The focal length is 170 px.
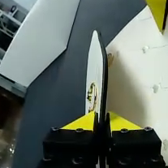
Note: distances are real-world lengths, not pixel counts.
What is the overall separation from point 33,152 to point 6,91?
11.498 ft

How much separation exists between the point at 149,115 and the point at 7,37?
13.818 ft

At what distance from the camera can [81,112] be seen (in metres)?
0.298

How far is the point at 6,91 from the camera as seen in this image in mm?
3516

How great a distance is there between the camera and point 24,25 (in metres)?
0.453

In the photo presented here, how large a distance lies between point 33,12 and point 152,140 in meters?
0.498

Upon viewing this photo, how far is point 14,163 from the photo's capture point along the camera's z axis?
46.9cm

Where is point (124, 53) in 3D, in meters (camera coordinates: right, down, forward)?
(0.045, -0.034, 0.185)

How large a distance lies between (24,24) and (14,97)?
3.562 meters

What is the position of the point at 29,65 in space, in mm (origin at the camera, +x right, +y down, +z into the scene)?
(-193, -61, 587)

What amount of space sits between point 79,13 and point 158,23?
19.45 inches

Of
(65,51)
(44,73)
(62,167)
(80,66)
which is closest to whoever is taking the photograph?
(62,167)

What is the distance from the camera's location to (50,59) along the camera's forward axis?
547 millimetres

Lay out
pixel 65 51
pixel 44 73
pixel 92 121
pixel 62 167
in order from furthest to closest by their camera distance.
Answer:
pixel 44 73 → pixel 65 51 → pixel 92 121 → pixel 62 167

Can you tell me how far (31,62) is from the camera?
574 mm

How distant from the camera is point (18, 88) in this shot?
143.64 inches

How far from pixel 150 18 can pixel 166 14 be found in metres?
0.028

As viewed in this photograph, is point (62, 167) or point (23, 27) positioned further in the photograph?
point (23, 27)

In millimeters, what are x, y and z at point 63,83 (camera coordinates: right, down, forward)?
(-49, -1, 414)

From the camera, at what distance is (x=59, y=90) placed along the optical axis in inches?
16.27

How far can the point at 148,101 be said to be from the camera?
5.27 inches

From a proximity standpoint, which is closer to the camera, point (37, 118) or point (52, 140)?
point (52, 140)

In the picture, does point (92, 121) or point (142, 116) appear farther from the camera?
point (142, 116)
